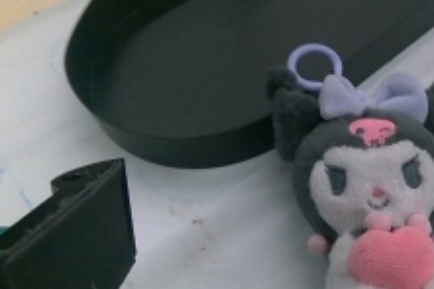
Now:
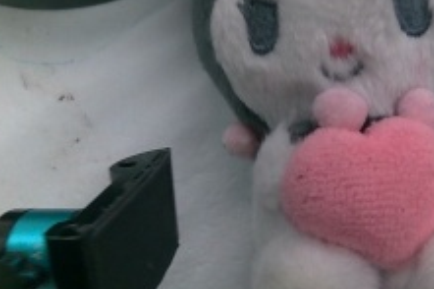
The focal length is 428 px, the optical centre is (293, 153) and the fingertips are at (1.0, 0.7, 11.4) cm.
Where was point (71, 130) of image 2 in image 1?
[199, 242]
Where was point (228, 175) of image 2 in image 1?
[300, 274]
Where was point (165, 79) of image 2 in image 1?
[260, 213]
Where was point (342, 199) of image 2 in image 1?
[383, 260]
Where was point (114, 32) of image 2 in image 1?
[229, 183]
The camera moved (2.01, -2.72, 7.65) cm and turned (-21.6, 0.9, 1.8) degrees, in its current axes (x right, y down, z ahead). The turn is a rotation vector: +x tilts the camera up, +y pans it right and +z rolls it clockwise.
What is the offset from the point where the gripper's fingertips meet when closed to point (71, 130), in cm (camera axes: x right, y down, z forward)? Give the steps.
In image 1: (199, 242)
Lens distortion: small
Without the rotation = (199, 242) rotated by (21.6, -0.9, -1.8) degrees = (193, 82)
Disparity in x = 193 - 71 = 122 px
Pixels from centre = 193 - 293 = -100 px
Depth = (focal length * move right - pixels from centre * move ahead) / disparity = (428 * 2.01 - (-100) * 7.65) / 122 = (860.28 - (-765)) / 122 = 1625.28 / 122 = 13.3 cm
Right of the camera = (x - centre x) * depth / focal length = (71 - 293) * 13.3 / 428 = -6.9 cm
Down from the camera = (y - centre y) * depth / focal length = (130 - 153) * 13.3 / 428 = -0.7 cm
Offset = (right, down, depth) - fingertips = (-6.9, -0.7, 13.3) - (1.0, 0.7, 11.4) = (-7.9, -1.4, 1.9) cm
Between the fingers? no
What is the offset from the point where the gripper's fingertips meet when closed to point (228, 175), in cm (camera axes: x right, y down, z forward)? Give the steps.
In image 1: (300, 274)
Lens distortion: small
Without the rotation = (300, 274) rotated by (21.6, -0.9, -1.8) degrees = (294, 109)
Disparity in x = 294 - 228 = 66 px
Pixels from centre = 294 - 293 = 1 px
Depth = (focal length * move right - pixels from centre * move ahead) / disparity = (428 * 2.01 - 1 * 7.65) / 66 = (860.28 - 7.65) / 66 = 852.63 / 66 = 12.9 cm
Right of the camera = (x - centre x) * depth / focal length = (228 - 293) * 12.9 / 428 = -2.0 cm
Down from the camera = (y - centre y) * depth / focal length = (175 - 153) * 12.9 / 428 = 0.7 cm
Offset = (right, down, depth) - fingertips = (-2.0, 0.7, 12.9) - (1.0, 0.7, 11.4) = (-3.0, 0.0, 1.5) cm
Between the fingers? maybe
